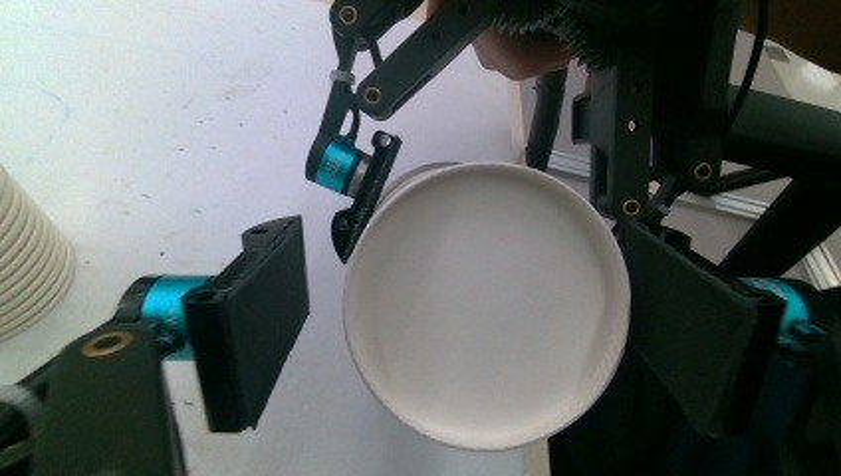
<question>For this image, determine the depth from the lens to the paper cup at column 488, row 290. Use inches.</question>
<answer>3.3 inches</answer>
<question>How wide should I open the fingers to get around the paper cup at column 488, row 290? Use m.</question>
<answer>0.055 meters</answer>
